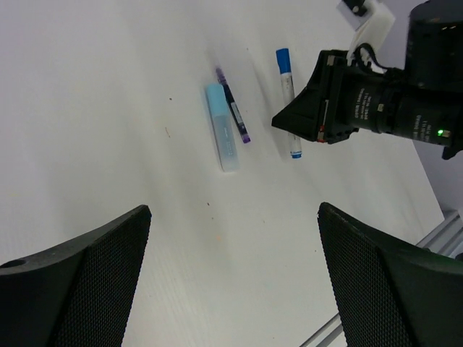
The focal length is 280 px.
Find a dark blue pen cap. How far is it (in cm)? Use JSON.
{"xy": [283, 61], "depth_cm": 36.1}
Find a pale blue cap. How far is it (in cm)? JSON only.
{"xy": [214, 90], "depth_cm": 36.9}
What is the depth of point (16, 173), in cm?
24.7
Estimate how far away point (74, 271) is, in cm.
7.9
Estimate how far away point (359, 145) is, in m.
0.54
